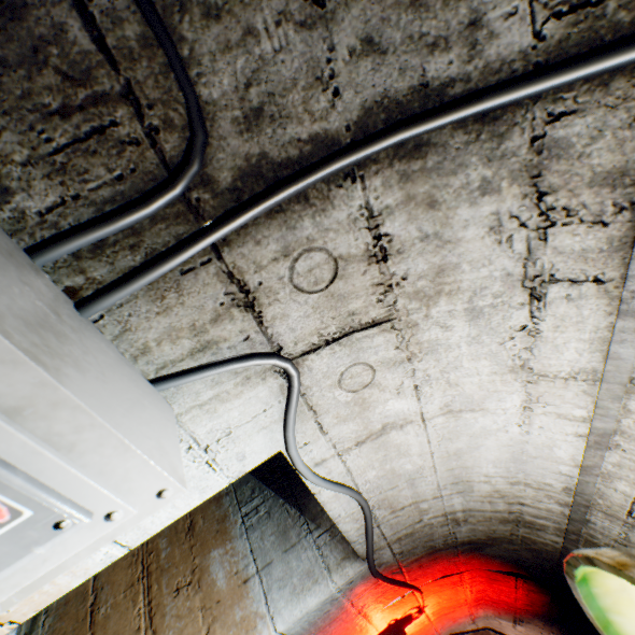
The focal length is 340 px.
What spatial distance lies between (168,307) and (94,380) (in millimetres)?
247

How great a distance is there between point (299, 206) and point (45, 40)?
1.48 feet

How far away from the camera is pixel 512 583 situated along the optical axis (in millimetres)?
2127

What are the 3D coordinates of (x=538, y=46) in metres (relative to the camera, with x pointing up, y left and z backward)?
(0.43, -0.35, -0.56)

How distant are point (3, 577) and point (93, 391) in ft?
0.99

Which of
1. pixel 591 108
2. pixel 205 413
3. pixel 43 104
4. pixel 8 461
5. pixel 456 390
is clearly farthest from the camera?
pixel 456 390

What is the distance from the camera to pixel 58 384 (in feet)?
1.45

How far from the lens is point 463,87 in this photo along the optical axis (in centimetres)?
61

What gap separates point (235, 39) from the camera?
56cm

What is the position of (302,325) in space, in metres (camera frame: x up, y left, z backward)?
(-0.02, 0.04, -0.88)

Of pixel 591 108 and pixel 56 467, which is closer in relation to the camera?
pixel 56 467

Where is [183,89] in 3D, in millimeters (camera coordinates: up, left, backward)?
(374, 221, -571)

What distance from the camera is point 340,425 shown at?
113cm

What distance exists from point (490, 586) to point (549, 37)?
2.93 metres

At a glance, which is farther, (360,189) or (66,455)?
(360,189)

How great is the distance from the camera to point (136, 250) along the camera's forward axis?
67 cm

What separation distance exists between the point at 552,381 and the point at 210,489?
1.05 meters

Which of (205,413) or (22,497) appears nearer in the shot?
(22,497)

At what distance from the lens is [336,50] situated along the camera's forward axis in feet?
1.91

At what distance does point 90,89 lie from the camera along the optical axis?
1.78 ft

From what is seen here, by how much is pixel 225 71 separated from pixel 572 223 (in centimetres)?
71

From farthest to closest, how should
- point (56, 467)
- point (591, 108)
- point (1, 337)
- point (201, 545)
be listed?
point (201, 545) > point (591, 108) > point (56, 467) > point (1, 337)

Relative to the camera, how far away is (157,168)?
0.62 m
